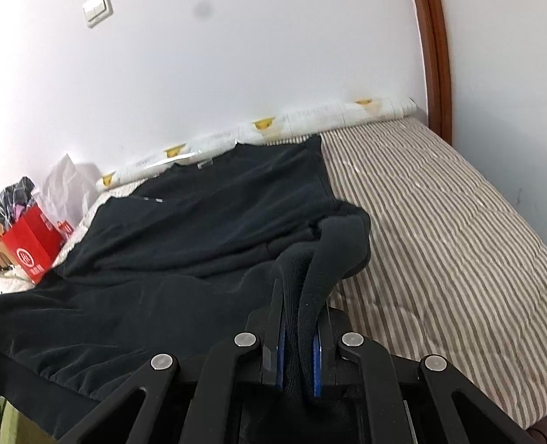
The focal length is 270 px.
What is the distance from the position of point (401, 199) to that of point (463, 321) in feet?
0.619

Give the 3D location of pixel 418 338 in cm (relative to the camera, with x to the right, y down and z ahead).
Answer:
(11.8, 9.8, 18.5)

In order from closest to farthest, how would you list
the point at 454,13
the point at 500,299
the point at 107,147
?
the point at 500,299 < the point at 454,13 < the point at 107,147

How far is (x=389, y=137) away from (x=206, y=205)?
368 mm

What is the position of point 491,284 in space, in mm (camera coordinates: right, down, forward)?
(204, 61, 190)

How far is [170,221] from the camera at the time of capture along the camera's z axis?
14.97 inches

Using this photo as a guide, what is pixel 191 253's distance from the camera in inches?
12.40

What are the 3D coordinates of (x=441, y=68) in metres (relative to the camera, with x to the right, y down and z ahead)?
(0.381, -0.359, 0.460)

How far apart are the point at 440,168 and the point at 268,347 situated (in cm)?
39.8

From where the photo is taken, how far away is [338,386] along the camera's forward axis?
0.211ft

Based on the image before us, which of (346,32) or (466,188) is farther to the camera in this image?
(346,32)

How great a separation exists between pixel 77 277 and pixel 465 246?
54.2cm

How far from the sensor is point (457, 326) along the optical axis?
17.8 centimetres

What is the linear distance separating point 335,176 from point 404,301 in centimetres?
25.0

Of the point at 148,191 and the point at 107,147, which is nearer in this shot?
the point at 148,191

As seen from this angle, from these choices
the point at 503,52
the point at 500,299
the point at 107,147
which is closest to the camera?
the point at 500,299

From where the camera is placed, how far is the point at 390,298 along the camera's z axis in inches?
8.82

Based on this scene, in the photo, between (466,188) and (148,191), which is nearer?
(466,188)

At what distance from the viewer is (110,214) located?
0.479 m

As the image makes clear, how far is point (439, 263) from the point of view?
0.233 m

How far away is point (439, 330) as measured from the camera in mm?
183

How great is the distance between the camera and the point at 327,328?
3.46 inches

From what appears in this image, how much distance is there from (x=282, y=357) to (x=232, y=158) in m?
0.485
